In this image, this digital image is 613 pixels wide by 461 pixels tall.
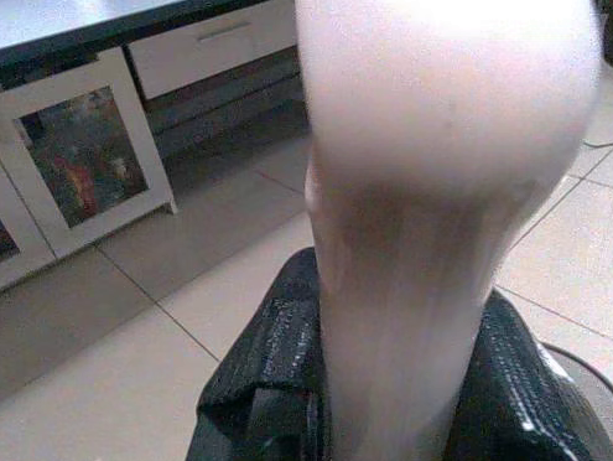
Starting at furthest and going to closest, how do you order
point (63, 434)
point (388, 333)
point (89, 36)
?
point (63, 434) → point (89, 36) → point (388, 333)

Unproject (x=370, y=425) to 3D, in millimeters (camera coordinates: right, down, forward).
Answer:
(9, 26, 67)

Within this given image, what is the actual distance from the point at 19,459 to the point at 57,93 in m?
0.736

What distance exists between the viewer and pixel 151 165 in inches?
53.24

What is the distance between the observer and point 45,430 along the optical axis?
933 mm

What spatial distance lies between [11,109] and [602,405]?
119.2 centimetres

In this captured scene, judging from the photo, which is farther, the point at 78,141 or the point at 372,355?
the point at 78,141

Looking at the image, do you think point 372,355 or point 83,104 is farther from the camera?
point 83,104

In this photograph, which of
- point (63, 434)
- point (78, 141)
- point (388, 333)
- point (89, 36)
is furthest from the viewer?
point (78, 141)

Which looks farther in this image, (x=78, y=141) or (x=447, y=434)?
(x=78, y=141)

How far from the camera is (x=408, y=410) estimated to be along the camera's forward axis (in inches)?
2.50

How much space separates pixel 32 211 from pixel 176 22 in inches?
31.47

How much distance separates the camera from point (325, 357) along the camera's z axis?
0.066 metres

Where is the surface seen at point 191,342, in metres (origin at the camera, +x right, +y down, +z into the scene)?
(-0.232, 0.227, 1.033)

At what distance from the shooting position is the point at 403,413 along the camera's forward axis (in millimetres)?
64

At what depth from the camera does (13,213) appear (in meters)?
1.200

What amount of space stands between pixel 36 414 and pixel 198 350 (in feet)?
1.020

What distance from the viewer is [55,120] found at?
116.0 centimetres

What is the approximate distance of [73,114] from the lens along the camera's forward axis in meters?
1.176

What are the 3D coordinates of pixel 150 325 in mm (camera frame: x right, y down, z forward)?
(-332, 203, 1095)

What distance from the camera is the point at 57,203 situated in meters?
1.253

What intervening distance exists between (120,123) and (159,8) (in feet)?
2.366
